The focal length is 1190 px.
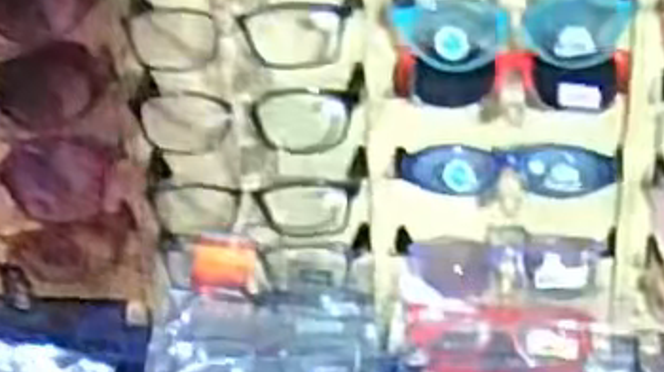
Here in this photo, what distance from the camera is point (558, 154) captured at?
0.739 m

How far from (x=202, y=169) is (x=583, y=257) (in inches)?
9.64

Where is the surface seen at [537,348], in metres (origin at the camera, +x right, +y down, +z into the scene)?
(0.130, 0.103, 0.764)

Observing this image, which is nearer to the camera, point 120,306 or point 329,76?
point 329,76

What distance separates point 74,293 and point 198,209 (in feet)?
0.382

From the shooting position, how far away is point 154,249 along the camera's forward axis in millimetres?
795

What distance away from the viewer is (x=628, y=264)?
2.488ft

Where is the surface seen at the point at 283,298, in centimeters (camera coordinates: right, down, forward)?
(-3.2, 7.4, 77.6)

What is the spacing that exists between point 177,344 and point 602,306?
0.904 feet

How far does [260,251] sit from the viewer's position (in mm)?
750

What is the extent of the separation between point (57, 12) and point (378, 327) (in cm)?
28.5

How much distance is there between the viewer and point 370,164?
757 mm

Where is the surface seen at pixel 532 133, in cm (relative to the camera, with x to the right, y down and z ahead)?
(12.1, -3.1, 73.5)

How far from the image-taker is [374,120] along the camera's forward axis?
740 mm

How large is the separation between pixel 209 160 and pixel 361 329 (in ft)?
0.487

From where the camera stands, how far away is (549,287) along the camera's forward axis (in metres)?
0.736

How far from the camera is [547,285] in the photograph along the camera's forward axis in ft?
2.416

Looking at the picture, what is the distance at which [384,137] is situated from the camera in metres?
0.743

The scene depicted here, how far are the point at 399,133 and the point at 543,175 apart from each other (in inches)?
3.55
